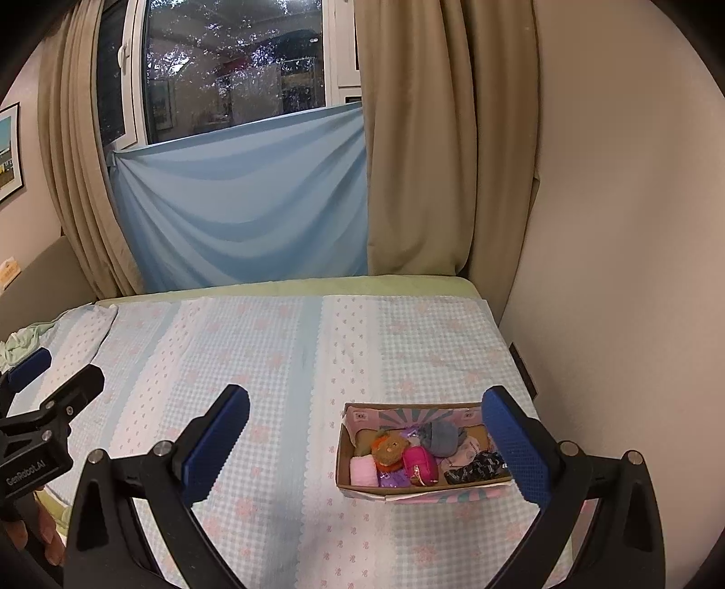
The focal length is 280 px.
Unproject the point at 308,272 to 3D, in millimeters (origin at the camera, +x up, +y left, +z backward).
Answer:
(151, 224, -1133)

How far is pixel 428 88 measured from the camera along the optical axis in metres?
0.56

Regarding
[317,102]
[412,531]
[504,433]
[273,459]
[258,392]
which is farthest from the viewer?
[317,102]

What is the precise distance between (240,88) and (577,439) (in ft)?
5.03

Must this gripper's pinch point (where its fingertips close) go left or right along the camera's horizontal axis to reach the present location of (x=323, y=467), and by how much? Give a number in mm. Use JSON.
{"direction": "left", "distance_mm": 76}

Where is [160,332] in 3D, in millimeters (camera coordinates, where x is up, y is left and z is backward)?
(-79, 675, -750)

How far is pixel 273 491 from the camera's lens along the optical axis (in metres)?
0.42

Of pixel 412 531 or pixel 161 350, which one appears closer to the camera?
pixel 412 531

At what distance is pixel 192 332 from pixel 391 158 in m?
0.79

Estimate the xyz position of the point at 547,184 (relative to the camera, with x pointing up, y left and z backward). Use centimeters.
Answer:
(35.5, -52.8, -61.1)

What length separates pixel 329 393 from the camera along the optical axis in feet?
1.97

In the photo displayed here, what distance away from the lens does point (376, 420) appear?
19.58 inches

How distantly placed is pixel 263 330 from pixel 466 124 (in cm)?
80.7

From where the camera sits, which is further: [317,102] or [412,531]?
[317,102]

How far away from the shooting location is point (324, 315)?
2.605 ft

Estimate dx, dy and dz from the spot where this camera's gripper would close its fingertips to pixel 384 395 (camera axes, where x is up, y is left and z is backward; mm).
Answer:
(-154, -47, -460)

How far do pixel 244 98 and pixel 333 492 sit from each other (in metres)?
1.20

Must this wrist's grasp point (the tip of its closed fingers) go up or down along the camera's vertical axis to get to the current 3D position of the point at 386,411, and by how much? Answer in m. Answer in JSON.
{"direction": "down", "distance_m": 0.149}

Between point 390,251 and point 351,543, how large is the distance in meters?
0.82

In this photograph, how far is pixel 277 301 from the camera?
0.85 metres

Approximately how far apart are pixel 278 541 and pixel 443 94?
1044mm

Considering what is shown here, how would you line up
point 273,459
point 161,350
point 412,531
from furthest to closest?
point 161,350 > point 273,459 > point 412,531

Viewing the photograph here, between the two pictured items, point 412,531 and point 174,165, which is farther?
point 174,165

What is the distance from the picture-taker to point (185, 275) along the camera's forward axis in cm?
108.6

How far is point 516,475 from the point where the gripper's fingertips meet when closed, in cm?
8.0

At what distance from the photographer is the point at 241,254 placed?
1059mm

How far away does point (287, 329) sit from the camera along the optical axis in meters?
0.75
